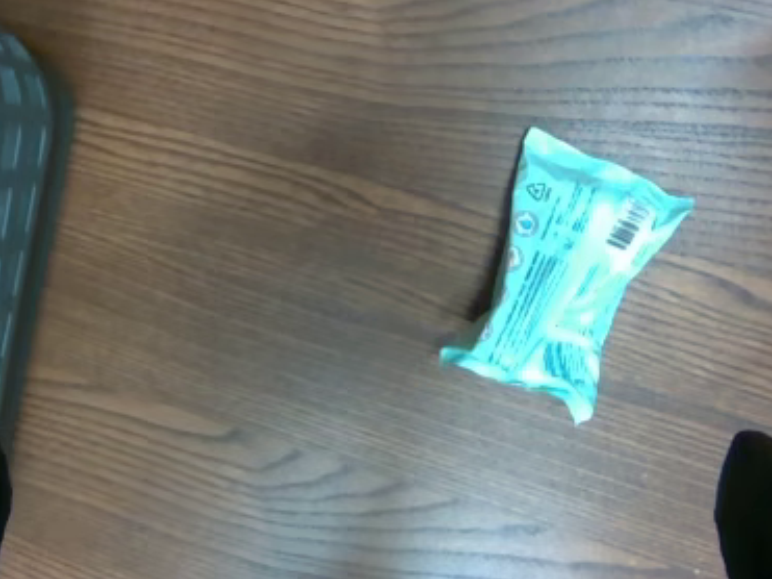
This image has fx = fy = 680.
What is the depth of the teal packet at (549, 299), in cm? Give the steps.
True size ≈ 12.2 cm
Edge pixels: (511, 384), (613, 162)
Size in pixels = √((613 − 511)² + (384 − 162)²) = 244 px
Depth = focal length × true size ÷ size in pixels = 680 × 12.2 ÷ 244 = 34.0 cm
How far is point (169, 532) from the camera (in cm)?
42.0
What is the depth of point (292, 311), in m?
0.387
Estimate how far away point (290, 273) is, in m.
0.384
